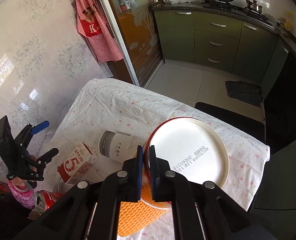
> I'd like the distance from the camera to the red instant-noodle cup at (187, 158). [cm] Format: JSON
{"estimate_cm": 13.7}
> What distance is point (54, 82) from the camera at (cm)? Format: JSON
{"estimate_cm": 71.6}
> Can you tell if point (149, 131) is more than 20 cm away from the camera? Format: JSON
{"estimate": true}
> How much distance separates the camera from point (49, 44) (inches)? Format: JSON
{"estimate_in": 21.8}
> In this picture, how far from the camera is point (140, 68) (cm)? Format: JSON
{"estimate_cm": 115.1}
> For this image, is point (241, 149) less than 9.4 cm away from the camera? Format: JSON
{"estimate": false}
